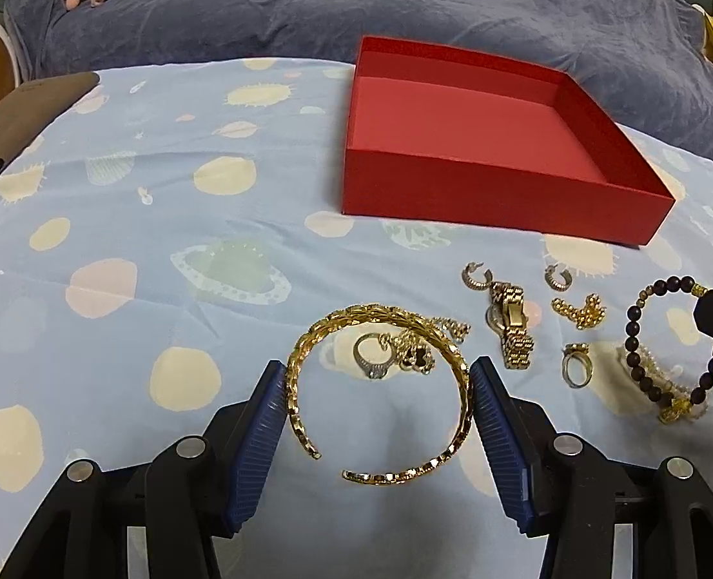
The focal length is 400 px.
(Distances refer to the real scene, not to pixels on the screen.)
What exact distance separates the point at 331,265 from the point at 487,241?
0.328ft

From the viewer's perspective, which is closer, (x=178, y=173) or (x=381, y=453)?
(x=381, y=453)

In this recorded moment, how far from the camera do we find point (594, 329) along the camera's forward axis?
20.5 cm

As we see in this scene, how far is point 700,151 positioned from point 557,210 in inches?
40.70

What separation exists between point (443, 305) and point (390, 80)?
29.5 centimetres

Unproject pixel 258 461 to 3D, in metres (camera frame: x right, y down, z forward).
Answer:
(-0.023, 0.039, 0.084)

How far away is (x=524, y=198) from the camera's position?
229mm

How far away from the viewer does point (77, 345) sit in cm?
17.0

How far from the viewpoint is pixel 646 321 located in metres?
0.213

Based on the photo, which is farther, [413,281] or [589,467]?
[413,281]

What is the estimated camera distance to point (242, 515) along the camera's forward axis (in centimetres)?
6.8

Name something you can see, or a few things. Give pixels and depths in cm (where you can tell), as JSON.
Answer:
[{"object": "brown phone-like case", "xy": [9, 127]}, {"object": "gold open bangle", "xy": [309, 353]}, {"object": "empty red box", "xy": [483, 160]}, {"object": "gold watch", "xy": [512, 324], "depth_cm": 19.7}, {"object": "ring", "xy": [372, 354]}]

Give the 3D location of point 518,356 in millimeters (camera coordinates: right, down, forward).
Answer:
(81, 35, 188)

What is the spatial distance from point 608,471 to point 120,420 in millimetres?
181

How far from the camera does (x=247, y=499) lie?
0.072m

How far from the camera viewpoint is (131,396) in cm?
16.0

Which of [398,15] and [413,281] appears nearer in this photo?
[413,281]

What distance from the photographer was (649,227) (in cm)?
23.7
